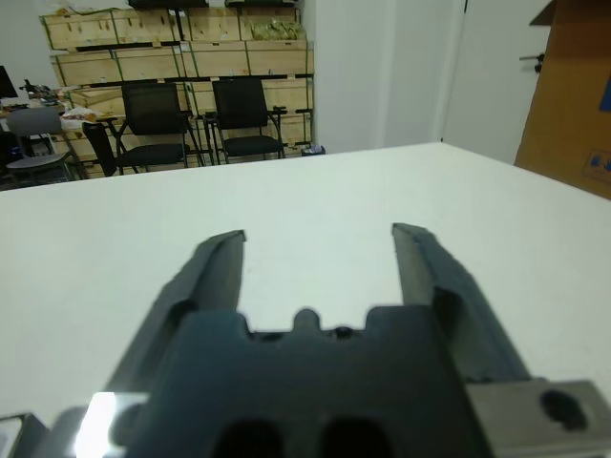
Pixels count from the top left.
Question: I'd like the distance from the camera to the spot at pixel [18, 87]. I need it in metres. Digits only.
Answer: 2.993

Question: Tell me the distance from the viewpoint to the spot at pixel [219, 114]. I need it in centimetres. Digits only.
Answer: 236.4

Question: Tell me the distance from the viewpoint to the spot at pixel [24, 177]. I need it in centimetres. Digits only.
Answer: 220.9

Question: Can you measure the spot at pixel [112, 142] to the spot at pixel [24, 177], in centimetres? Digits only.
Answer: 76.2

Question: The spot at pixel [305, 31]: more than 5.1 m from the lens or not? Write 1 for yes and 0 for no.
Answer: 0

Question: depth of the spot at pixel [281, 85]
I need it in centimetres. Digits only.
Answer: 258.9

